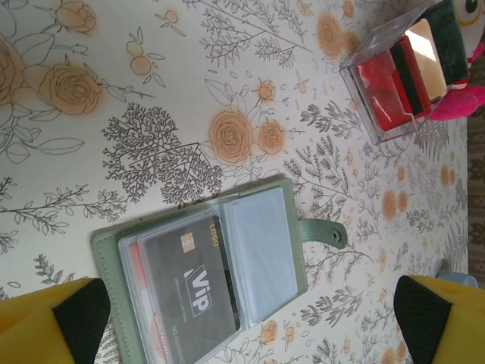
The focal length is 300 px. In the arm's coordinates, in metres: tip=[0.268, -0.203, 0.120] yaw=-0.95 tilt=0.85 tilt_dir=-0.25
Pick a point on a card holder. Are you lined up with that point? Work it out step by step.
Card holder: at (114, 251)
Going straight down, the gripper lands at: (141, 252)
Gap right in the image ≈ -0.011 m
Gap up in the image ≈ 0.000 m
Image right, in the arm's axes = (cos(yaw), sin(yaw)) = (cos(-0.95), sin(-0.95)) = (0.582, -0.813)
Image up, in the arm's axes = (-sin(yaw), cos(yaw)) = (0.813, 0.582)
Move = gap right × image right + gap up × image up = -0.011 × (0.582, -0.813) + 0.000 × (0.813, 0.582) = (-0.006, 0.009) m
Target = tip + move = (0.268, -0.203) + (-0.006, 0.009) = (0.262, -0.194) m
Distance to move = √((-0.006)² + 0.009²) = 0.011 m
Lined up (within 0.02 m)? 0.011 < 0.02, so yes
